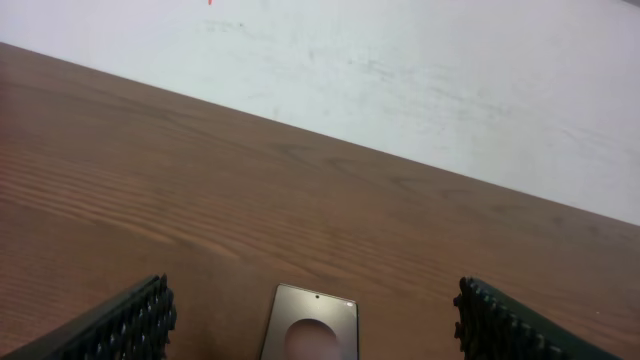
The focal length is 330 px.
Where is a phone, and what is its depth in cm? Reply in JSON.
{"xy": [312, 329], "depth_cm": 26.9}
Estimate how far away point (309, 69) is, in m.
0.56
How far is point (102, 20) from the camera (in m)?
0.52
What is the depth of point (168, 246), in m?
0.30
